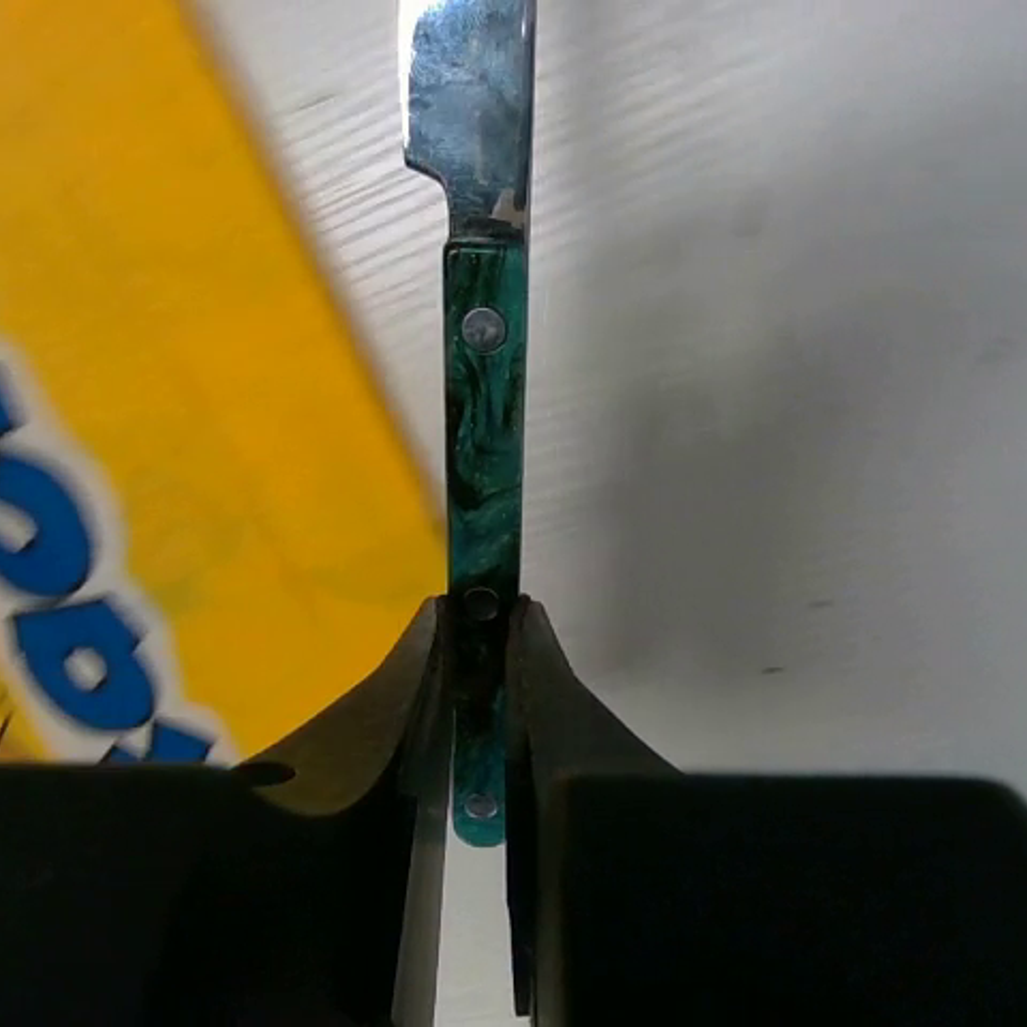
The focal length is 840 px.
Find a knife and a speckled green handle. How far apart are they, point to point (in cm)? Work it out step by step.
Knife: at (467, 52), depth ≈ 10.6 cm
Speckled green handle: at (486, 272), depth ≈ 11.6 cm
Offset across the image ≈ 2.5 cm
Depth offset = 11.6 - 10.6 = 1.0 cm
Distance = sqrt(offset across the image^2 + depth offset^2) = sqrt(2.5^2 + 1.0^2) = 2.7 cm
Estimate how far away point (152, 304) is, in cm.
20.5
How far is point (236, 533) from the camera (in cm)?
22.5
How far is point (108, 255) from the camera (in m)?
0.202
